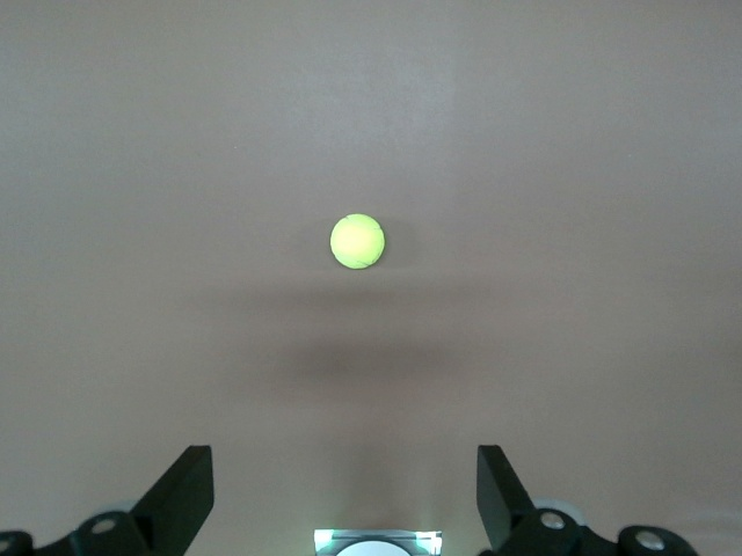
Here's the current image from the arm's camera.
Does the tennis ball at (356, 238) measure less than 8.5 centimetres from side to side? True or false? True.
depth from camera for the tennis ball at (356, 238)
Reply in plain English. The camera is separated from the tennis ball at (356, 238) by 52.8 centimetres.
